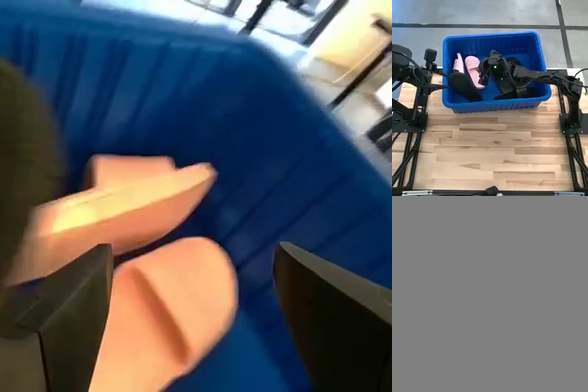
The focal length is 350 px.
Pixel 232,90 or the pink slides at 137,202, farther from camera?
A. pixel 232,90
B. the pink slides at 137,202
A. pixel 232,90
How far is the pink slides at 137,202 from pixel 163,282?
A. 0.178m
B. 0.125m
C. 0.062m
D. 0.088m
D. 0.088m
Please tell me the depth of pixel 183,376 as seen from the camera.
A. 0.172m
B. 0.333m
B. 0.333m
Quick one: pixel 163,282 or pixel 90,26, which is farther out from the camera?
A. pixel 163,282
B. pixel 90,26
A. pixel 163,282
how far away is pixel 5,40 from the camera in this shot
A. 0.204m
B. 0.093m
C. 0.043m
A. 0.204m
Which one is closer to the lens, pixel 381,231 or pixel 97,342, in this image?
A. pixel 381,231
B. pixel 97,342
B. pixel 97,342
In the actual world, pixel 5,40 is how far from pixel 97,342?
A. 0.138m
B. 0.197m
B. 0.197m
